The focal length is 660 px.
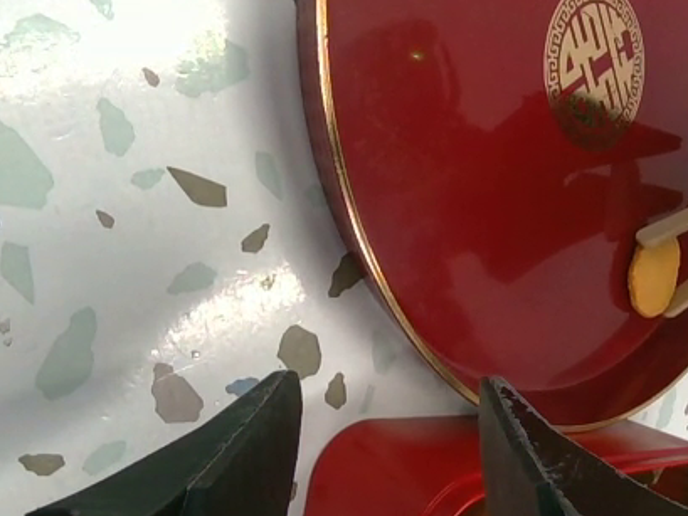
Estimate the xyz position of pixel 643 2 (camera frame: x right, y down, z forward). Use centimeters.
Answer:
(13.4, -11.5, 28.2)

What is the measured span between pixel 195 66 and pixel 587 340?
0.207 metres

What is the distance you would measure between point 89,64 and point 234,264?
0.208ft

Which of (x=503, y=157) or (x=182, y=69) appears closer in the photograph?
(x=182, y=69)

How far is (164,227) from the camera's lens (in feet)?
0.601

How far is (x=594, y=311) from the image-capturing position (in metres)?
0.291

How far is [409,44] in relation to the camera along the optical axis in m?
0.214

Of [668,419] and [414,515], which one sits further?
[668,419]

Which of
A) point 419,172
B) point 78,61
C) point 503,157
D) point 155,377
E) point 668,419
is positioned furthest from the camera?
point 668,419

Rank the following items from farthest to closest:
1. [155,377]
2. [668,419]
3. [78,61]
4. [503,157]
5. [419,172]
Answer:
1. [668,419]
2. [503,157]
3. [419,172]
4. [155,377]
5. [78,61]

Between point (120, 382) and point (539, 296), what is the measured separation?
0.165 metres

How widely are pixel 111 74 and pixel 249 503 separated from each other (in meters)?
0.116

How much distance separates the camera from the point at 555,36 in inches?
9.89

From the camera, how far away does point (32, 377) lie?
0.558 feet

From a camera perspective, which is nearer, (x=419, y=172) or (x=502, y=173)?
(x=419, y=172)

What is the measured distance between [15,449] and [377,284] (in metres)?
0.101

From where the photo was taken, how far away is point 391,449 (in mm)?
207

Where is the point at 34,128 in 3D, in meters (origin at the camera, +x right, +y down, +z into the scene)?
(-0.072, -0.030, 0.164)

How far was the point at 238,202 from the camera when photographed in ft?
0.635

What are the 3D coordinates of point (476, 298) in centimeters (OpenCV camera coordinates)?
(5.1, 1.5, 24.6)

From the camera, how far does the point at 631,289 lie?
0.298 metres

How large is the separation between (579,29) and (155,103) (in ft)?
0.569

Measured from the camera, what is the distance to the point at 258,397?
0.404 feet
